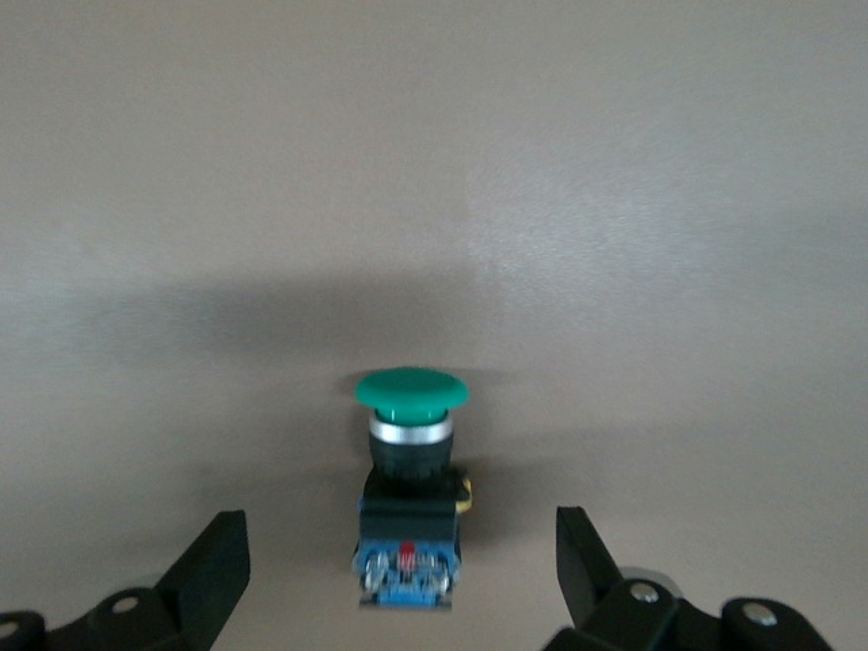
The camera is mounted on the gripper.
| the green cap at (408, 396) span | 0.039 meters |
